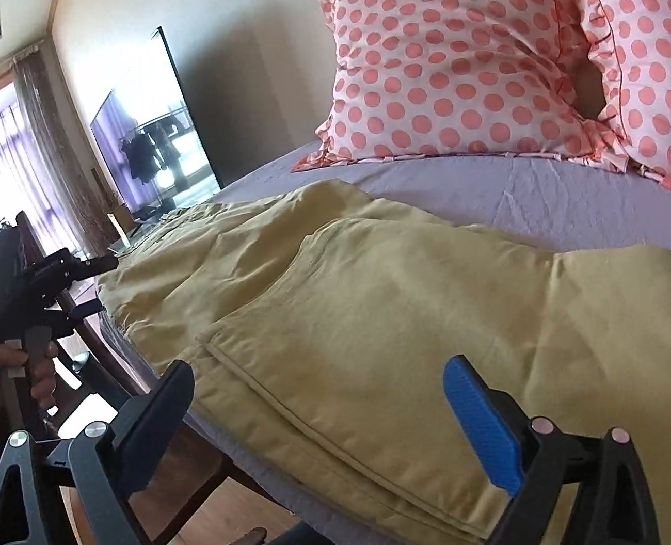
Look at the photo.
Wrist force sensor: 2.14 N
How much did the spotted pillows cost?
Can't tell from the photo.
depth from camera for the pants at 371,308
Measure in cm.
Approximately 21.9 cm.
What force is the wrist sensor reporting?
2.14 N
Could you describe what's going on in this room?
A large piece of tan fabric, possibly a garment, is spread over the edge of a bed with spotted pillows behind it. Two gripper jaws reach in from the bottom of the view, and a hand on the left holds another dark device. A screen and a curtained window are in the background.
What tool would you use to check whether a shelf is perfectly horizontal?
A spirit level
What's the range from the camera to the surface at 404,172, in cm?
Roughly 41.1 cm.
How distant is the surface at 476,318 from the pants at 371,308, in cm?
About 7.2 cm.
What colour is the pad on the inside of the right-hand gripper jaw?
Blue
